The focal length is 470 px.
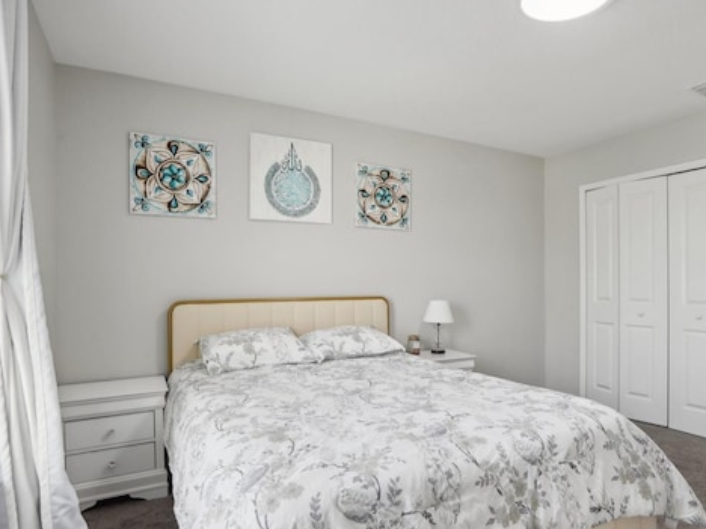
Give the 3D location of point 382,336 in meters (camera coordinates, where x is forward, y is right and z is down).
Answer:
(3.31, 0.22, 0.52)

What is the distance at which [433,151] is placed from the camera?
13.5ft

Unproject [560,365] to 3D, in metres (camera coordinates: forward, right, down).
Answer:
(4.49, 2.09, 1.02)

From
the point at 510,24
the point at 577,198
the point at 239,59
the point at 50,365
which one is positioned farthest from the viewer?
the point at 577,198

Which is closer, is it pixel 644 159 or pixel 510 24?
pixel 510 24

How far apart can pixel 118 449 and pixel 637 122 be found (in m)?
4.25

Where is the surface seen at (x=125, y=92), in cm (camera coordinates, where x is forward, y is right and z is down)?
(310, -140, -107)

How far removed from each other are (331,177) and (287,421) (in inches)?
90.3

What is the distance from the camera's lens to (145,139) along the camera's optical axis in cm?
312

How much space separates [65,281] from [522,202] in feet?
12.6

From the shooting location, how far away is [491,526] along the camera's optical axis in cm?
133

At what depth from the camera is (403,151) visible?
398 cm

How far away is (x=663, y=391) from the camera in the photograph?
3580 mm

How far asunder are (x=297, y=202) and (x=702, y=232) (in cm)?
307

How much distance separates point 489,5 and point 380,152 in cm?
176

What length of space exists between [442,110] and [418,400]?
2369 mm

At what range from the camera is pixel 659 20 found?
2234 millimetres

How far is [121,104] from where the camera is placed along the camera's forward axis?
3083 millimetres

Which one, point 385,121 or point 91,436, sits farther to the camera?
point 385,121

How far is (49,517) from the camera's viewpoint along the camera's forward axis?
1726 mm

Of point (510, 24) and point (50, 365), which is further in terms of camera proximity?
point (510, 24)

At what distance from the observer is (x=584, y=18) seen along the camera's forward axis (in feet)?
7.41

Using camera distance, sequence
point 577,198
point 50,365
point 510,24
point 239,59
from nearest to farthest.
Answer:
point 50,365, point 510,24, point 239,59, point 577,198
